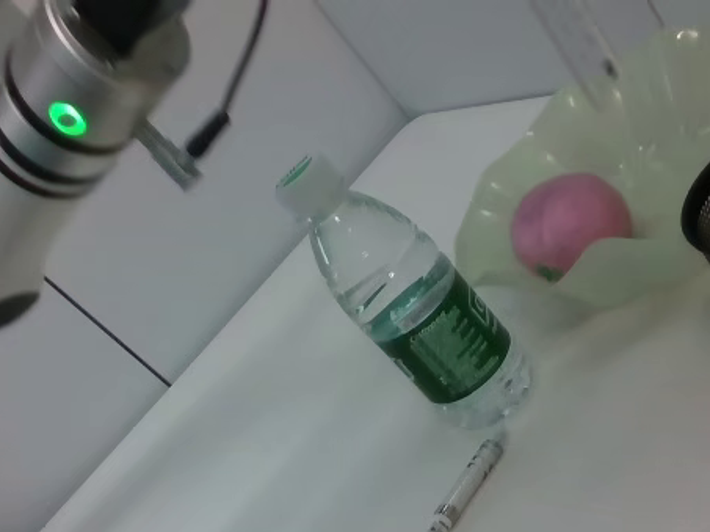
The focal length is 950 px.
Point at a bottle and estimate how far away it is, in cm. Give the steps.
Location: (423, 322)
Endpoints: (289, 173), (514, 407)
Span in the image = √((514 − 289)² + (407 − 173)²) = 325 px
Real span ≈ 18.0 cm
Distance = focal length × real span ÷ span in the image = 950 × 18.0 ÷ 325 = 52.6 cm
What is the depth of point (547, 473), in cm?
47.9
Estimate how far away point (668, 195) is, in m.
0.58
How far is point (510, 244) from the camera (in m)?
0.59
